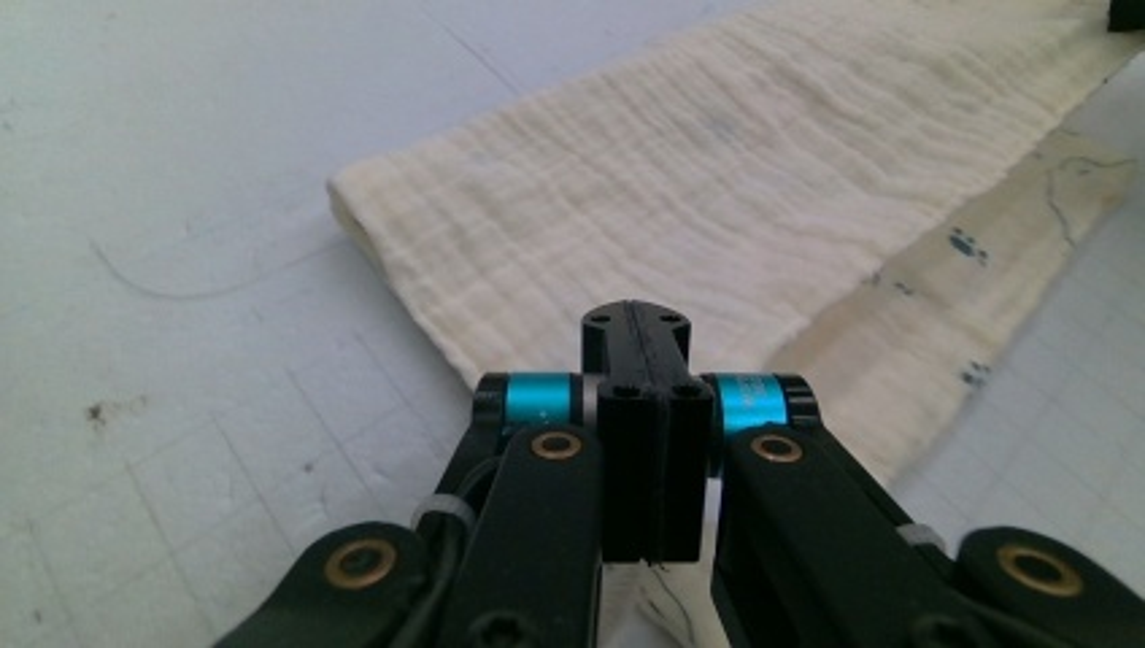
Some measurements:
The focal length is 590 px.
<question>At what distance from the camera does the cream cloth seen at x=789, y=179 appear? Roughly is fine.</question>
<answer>0.21 m from the camera.</answer>
